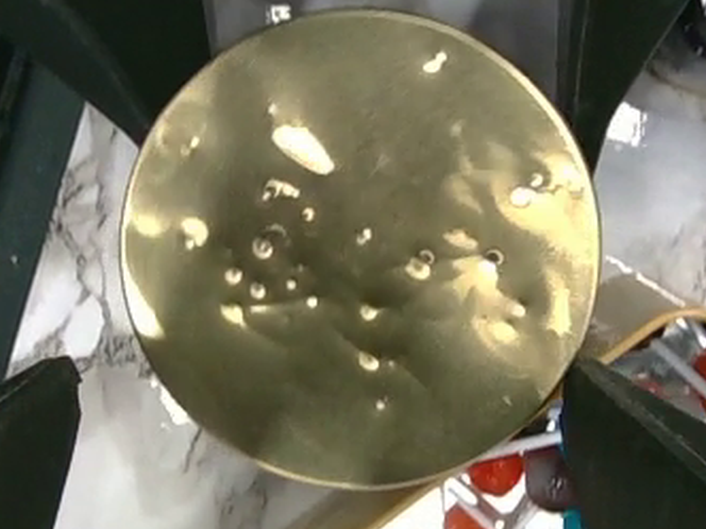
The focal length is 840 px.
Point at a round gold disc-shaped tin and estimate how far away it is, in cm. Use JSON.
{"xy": [358, 226], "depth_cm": 14.0}
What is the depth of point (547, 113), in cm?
13.4
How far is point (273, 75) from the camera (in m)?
0.139
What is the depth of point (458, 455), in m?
0.141
